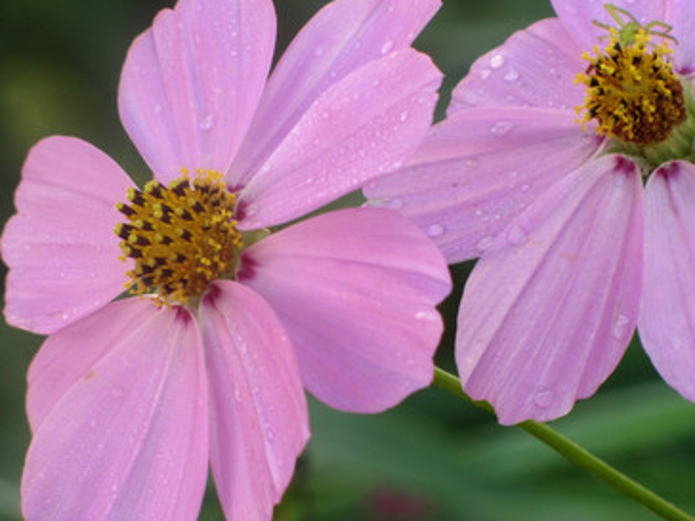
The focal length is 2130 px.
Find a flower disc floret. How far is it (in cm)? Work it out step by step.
Location: (178, 235)
Endpoints: (147, 292), (212, 170)
Apparent size = √((212 − 147)² + (292 − 170)²) = 138 px
Real size ≈ 1.5 cm
Depth = focal length × real size ÷ apparent size = 2130 × 1.5 ÷ 138 = 23.2 cm
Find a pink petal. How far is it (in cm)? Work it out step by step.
Location: (556, 296)
Endpoints: (497, 415), (625, 159)
Apparent size = √((625 − 497)² + (415 − 159)²) = 286 px
Real size ≈ 2.8 cm
Depth = focal length × real size ÷ apparent size = 2130 × 2.8 ÷ 286 = 20.9 cm
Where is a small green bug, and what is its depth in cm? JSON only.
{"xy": [632, 25], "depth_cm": 22.1}
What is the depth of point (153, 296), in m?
0.23
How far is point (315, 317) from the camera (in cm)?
20.6
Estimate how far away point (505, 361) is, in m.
0.20
